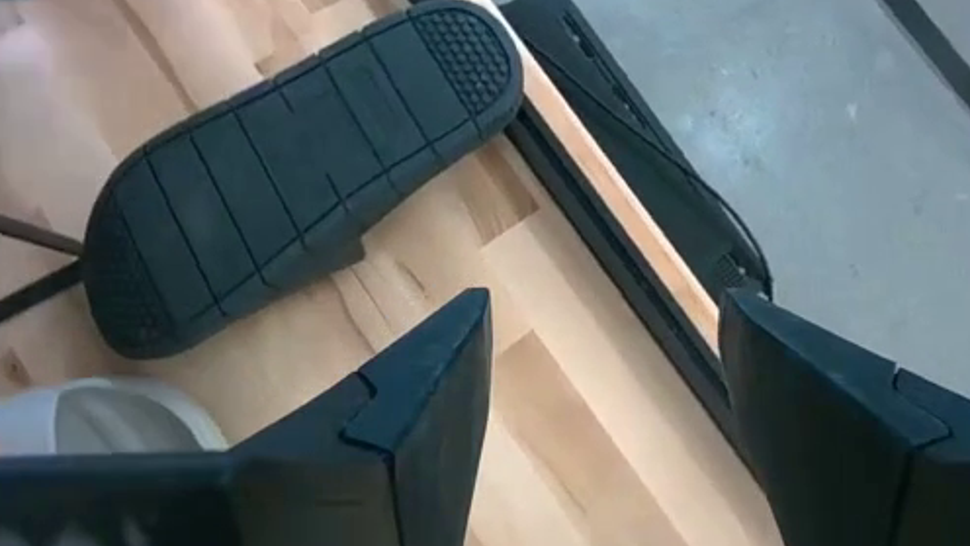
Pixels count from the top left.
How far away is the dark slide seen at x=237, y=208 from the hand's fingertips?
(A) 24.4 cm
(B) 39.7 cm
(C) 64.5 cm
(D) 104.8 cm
A
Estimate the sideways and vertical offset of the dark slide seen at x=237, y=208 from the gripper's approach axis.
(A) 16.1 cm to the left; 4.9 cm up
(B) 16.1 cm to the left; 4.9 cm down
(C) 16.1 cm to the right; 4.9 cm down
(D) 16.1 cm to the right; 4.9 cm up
B
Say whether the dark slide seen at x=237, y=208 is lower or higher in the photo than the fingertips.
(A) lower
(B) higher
B
